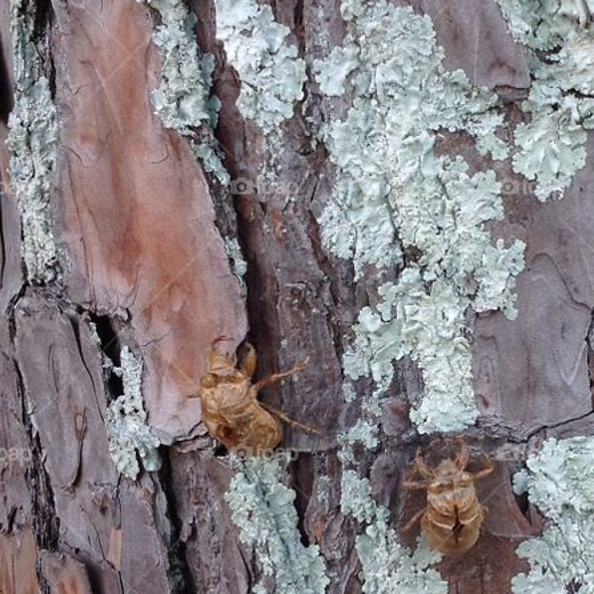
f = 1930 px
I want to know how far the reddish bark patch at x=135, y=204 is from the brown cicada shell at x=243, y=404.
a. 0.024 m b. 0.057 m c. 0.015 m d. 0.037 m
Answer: b. 0.057 m
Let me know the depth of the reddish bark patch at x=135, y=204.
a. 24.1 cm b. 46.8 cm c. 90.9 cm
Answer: b. 46.8 cm
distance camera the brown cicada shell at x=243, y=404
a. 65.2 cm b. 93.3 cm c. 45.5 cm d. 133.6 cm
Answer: c. 45.5 cm
